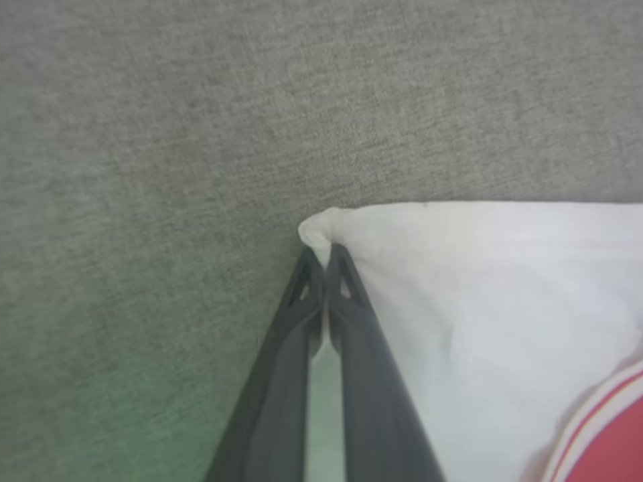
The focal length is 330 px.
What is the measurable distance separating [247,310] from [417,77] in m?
0.081

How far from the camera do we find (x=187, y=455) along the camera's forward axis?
0.095m

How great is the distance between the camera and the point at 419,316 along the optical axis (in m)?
0.099

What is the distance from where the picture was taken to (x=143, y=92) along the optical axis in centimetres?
8.1

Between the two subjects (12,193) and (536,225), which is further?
(536,225)

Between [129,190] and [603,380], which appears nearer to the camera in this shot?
[129,190]

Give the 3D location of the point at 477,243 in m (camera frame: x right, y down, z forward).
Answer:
(0.049, 0.001, 0.099)

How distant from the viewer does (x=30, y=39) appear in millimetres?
76

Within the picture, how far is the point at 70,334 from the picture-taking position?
0.280 feet

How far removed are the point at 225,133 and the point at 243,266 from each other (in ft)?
0.115

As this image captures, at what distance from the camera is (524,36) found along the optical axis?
96 millimetres

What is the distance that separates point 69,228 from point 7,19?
0.051m

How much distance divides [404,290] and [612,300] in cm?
8.0

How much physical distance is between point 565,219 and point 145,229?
127 millimetres

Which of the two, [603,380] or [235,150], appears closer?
[235,150]

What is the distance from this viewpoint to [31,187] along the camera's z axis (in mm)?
80

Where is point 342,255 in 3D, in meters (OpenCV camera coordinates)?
(0.006, 0.004, 0.090)

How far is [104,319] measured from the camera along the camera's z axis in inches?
3.40

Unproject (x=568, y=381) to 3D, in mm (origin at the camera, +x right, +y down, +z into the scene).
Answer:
(87, 50, 110)

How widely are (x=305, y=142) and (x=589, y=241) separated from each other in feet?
0.332

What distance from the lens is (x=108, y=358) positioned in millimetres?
88
